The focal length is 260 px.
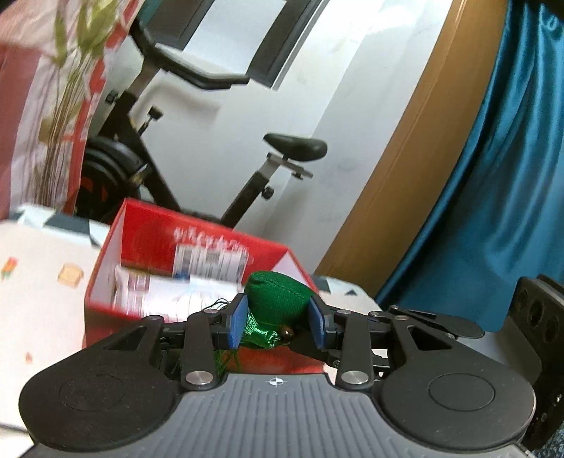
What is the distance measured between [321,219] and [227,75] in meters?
0.591

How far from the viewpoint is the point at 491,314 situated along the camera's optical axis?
51.1cm

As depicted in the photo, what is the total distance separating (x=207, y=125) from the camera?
3.299ft

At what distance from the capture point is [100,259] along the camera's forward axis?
0.692 feet

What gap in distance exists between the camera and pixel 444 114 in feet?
2.129

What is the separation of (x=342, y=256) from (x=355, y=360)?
0.770m

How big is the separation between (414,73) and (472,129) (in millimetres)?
287

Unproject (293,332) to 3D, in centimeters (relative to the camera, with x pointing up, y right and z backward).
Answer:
(-5.3, 0.7, -12.9)

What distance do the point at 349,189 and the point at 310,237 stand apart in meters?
0.245

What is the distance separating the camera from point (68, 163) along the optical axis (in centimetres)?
48.9

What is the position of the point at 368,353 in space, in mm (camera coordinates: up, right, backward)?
(-36, 26, -67)

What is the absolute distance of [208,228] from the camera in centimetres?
39.1

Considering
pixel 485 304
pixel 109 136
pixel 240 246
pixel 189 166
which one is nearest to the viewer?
pixel 240 246

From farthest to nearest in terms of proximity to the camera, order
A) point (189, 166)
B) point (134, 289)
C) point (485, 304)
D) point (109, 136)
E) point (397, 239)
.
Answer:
point (189, 166)
point (397, 239)
point (109, 136)
point (485, 304)
point (134, 289)

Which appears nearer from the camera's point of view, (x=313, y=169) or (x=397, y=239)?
(x=397, y=239)

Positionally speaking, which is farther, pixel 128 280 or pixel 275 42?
pixel 275 42

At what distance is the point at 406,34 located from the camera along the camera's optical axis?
0.702 m

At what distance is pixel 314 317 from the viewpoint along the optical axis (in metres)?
0.110

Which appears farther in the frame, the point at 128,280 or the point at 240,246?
the point at 240,246

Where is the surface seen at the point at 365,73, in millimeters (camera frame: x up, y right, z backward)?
(668, 361, -907)

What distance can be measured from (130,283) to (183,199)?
891 mm

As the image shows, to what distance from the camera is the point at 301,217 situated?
3.518 ft

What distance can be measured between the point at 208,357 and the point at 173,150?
110.0cm
